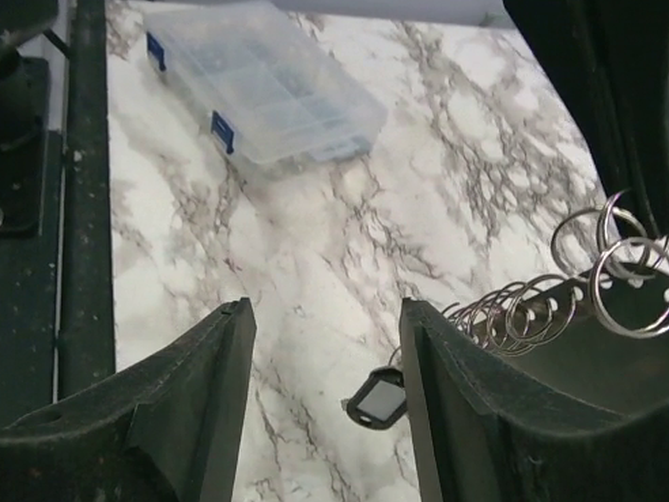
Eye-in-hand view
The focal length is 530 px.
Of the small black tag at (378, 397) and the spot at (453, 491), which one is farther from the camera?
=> The small black tag at (378, 397), by depth.
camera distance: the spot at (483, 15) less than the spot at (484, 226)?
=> no
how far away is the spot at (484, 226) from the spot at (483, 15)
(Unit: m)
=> Best guess: 0.462 m.
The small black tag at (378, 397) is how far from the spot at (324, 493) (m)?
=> That's roughly 0.101 m.
